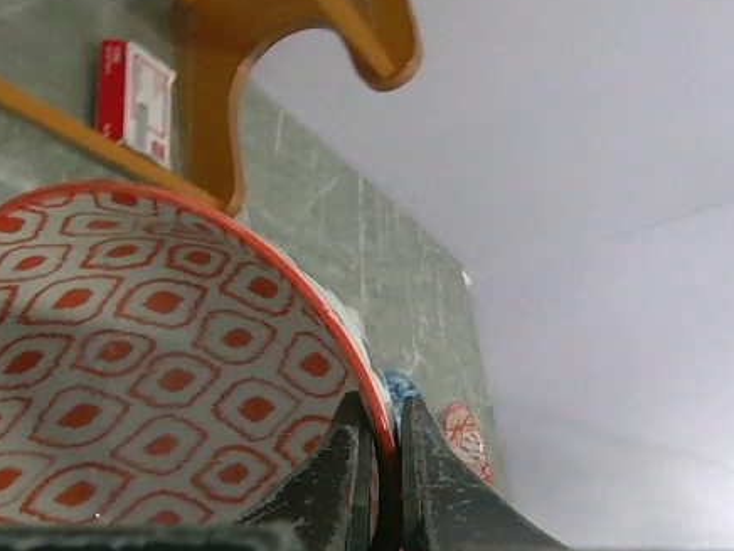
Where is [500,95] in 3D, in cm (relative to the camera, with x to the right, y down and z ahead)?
(13.1, -17.4, 65.0)

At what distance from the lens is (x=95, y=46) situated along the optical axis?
409 mm

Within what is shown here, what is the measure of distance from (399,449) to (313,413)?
0.055 m

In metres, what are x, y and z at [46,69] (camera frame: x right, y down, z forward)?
(-0.171, -0.109, 0.368)

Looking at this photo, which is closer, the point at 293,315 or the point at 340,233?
the point at 293,315

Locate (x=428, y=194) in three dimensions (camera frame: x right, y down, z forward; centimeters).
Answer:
(7.5, -9.7, 81.2)

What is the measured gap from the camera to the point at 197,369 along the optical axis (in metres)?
0.179

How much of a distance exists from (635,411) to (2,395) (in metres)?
0.870

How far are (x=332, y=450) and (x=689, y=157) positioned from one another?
81.4 cm

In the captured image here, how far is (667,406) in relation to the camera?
2.840ft

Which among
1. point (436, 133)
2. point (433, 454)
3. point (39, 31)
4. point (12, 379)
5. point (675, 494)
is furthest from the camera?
point (675, 494)

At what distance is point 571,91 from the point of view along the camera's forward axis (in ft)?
2.157

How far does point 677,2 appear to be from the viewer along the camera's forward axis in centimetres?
56.2

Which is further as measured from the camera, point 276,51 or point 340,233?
point 340,233

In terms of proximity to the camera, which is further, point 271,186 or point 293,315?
point 271,186

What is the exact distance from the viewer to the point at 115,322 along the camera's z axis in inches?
6.87

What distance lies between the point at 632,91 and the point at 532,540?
2.225ft

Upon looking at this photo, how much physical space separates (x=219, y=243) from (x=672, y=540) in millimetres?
859

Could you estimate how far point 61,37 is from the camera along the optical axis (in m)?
0.386

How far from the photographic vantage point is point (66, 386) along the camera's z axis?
17.3cm

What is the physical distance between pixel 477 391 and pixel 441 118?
15.27 inches

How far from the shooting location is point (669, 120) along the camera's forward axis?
72.3cm

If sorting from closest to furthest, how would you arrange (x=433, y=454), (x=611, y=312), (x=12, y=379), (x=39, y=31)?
(x=433, y=454), (x=12, y=379), (x=39, y=31), (x=611, y=312)
